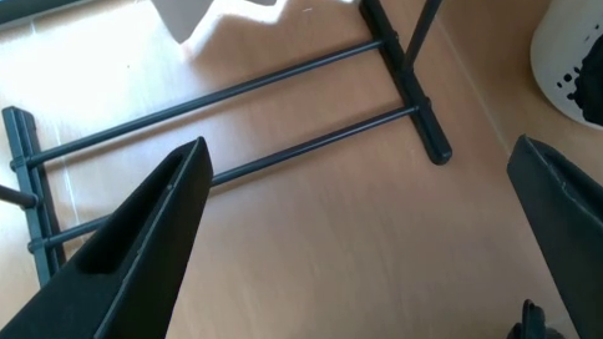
Input: What depth would a depth sensor at the camera report for pixel x=115, y=195? Answer in mm. Leave out the unit.
Output: 805
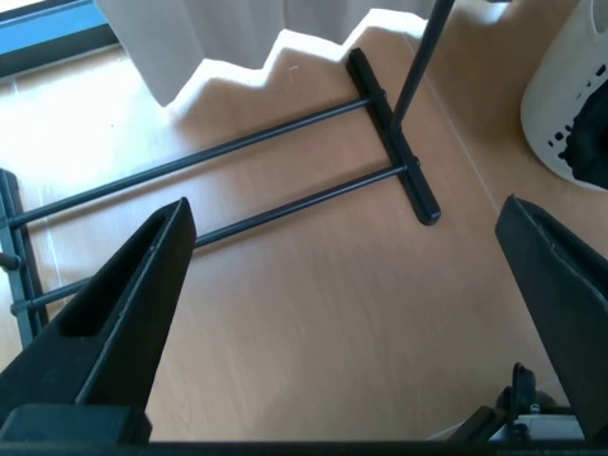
Input: What depth would a depth sensor at the camera report for pixel x=533, y=162? Answer in mm. Leave out the unit.
Output: 847
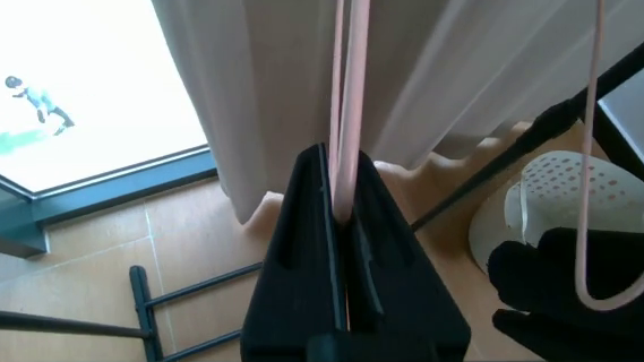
Input: What depth would a depth sensor at the camera report for pixel x=479, y=79? Answer in mm. Leave out the unit.
Output: 876
